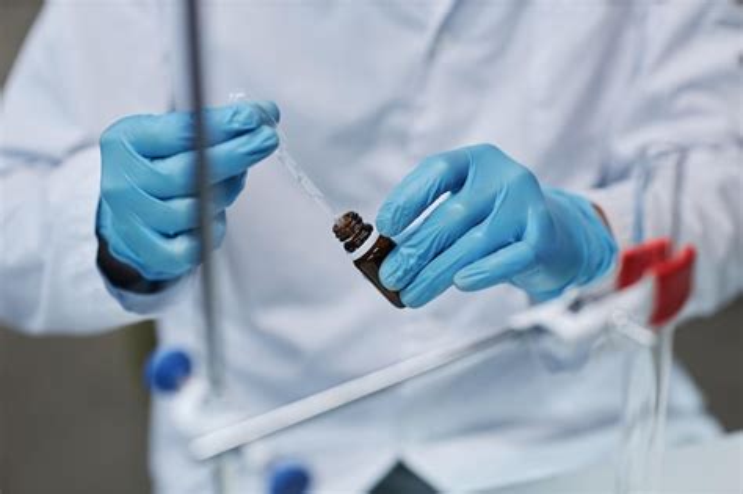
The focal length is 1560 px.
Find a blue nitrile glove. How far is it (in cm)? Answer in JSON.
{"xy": [489, 229], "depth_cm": 95.0}
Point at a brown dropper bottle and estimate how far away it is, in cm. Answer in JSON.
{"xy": [367, 250], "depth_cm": 91.1}
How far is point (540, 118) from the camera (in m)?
1.16
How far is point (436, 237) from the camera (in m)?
0.93
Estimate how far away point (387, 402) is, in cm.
119.7
